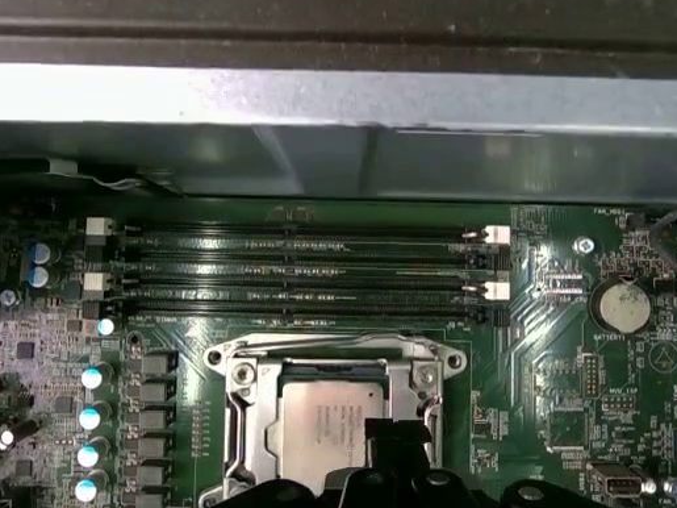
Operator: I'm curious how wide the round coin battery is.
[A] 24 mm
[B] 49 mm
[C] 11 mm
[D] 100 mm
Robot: [A]
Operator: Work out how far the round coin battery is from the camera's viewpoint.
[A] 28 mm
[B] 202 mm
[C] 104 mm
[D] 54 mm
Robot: [B]
